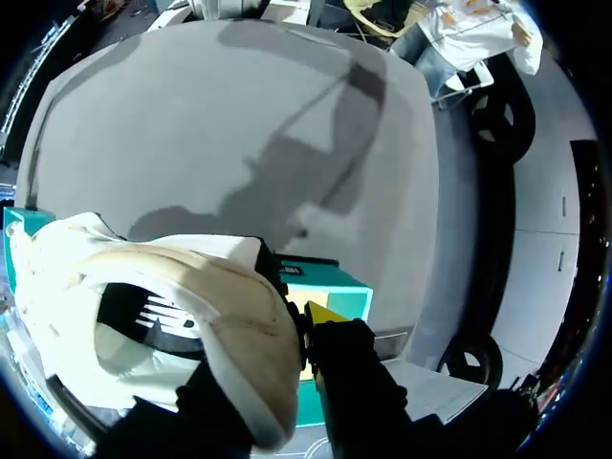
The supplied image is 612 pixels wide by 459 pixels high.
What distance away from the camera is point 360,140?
0.384 metres

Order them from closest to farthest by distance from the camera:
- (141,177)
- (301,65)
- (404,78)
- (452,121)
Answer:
(141,177) → (301,65) → (404,78) → (452,121)

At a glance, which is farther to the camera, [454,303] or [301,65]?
[454,303]

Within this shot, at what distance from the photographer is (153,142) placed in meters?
0.302

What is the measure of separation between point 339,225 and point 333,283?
6.10 inches

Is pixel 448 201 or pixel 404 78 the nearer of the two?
pixel 404 78

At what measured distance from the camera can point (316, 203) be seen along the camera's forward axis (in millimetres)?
371

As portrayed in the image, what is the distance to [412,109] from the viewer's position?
0.413 metres

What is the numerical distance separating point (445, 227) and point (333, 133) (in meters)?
1.573

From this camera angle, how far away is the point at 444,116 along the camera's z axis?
1387 mm

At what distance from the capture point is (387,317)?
16.38 inches

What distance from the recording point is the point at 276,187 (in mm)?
356

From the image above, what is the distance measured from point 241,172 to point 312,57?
0.336 meters

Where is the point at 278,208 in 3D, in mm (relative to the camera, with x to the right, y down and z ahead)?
(-37, -35, 359)

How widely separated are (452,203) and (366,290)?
1769 millimetres

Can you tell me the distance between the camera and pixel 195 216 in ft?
1.081

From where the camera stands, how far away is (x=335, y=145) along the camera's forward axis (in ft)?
1.228

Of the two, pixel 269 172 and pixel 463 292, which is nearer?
pixel 269 172

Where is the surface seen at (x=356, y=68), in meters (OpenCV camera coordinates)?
(0.143, -0.405, 0.377)

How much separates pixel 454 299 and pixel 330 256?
195.5cm

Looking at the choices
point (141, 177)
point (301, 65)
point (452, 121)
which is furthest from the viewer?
point (452, 121)

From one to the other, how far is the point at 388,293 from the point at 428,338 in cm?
174.0

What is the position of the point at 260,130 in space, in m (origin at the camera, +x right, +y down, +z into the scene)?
(-0.073, -0.185, 0.345)
